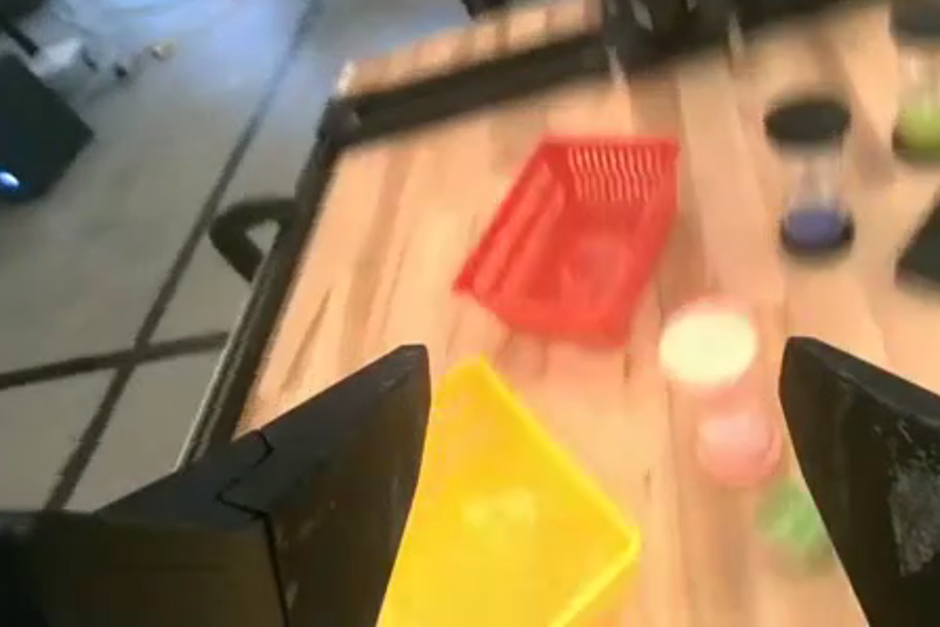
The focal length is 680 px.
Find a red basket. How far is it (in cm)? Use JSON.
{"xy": [579, 238], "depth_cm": 51.4}
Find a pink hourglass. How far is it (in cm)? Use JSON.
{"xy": [709, 386], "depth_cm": 28.8}
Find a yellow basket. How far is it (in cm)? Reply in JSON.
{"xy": [495, 514], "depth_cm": 38.7}
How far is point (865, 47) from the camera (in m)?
0.544
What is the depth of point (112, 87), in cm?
377.4
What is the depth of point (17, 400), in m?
2.148
